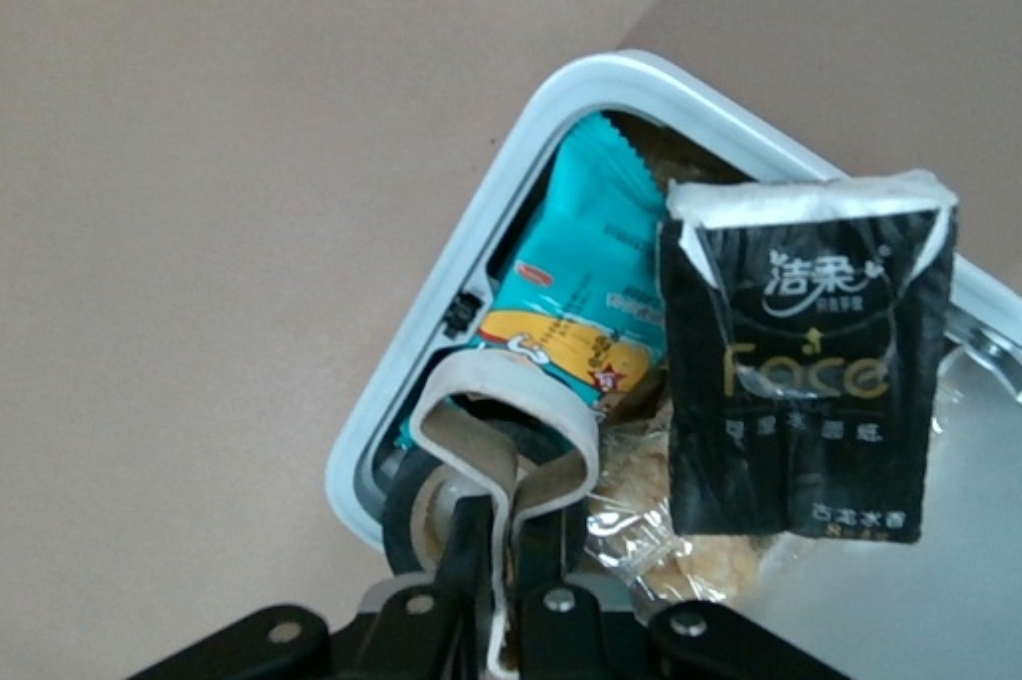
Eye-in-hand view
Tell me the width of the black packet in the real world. Roughly 2.0 inches
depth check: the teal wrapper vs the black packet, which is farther The teal wrapper
